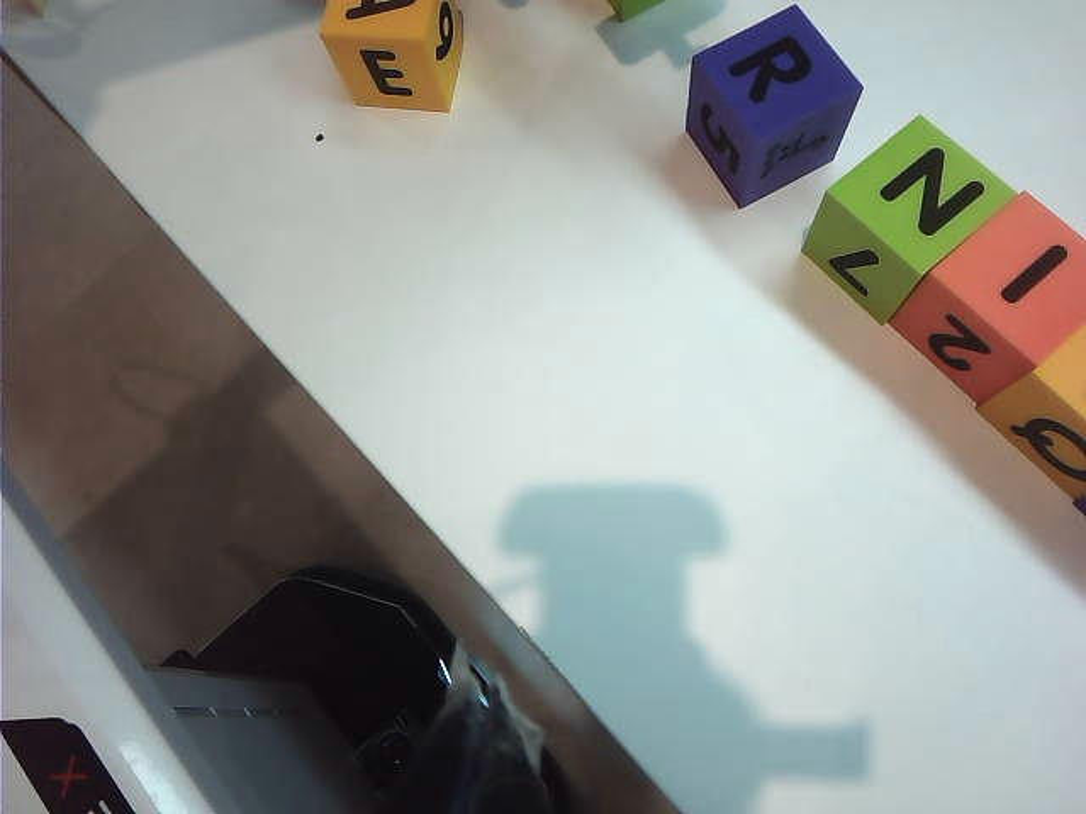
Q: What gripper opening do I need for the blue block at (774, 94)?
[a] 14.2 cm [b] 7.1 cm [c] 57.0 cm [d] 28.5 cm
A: b
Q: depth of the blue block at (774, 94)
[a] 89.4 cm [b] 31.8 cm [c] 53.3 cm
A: b
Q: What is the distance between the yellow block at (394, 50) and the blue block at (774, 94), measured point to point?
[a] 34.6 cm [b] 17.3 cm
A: b
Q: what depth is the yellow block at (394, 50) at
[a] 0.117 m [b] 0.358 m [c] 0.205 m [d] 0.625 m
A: b
